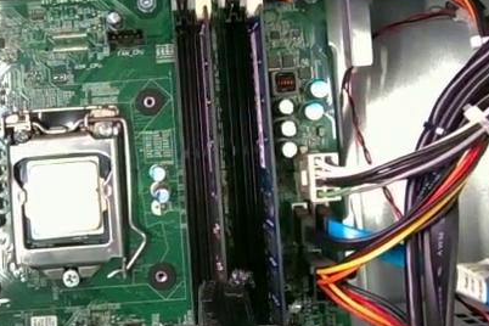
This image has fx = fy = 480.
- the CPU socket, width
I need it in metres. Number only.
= 0.050
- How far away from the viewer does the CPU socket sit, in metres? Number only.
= 0.203
